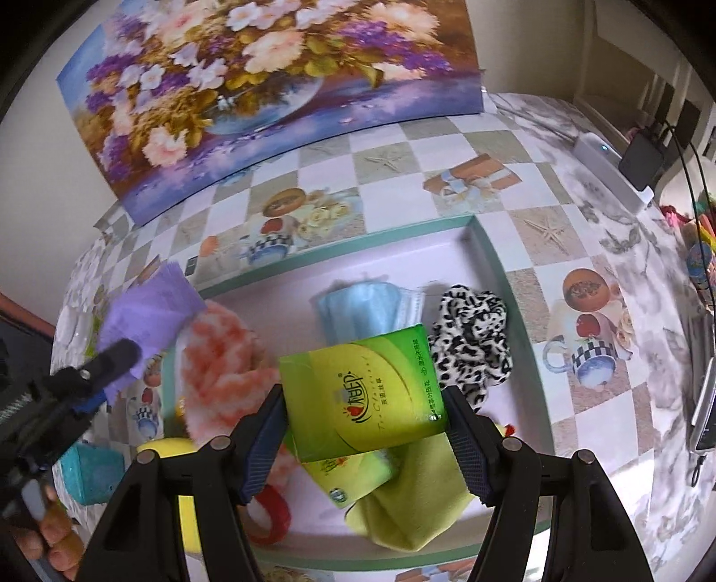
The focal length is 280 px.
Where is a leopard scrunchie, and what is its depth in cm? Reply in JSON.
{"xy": [472, 331], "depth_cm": 16.6}
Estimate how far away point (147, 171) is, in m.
0.285
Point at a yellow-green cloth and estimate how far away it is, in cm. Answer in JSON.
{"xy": [403, 511], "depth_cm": 11.1}
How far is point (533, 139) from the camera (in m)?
0.239
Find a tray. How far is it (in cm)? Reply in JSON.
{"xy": [340, 251], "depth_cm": 21.3}
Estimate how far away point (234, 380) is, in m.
0.150
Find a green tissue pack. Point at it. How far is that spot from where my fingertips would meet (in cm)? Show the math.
Where the fingertips would meet: at (365, 391), depth ≈ 12.9 cm
Green tissue pack: at (363, 392), depth ≈ 10.4 cm
Ahead = object depth − fingertip depth = 10.4 − 12.9 = -2.5 cm
Right of the fingertips ≈ -0.1 cm
Down from the fingertips ≈ -0.7 cm
Total distance = √(ahead² + right² + down²) = √((-2.5)² + (-0.1)² + (-0.7)²) = 2.6 cm
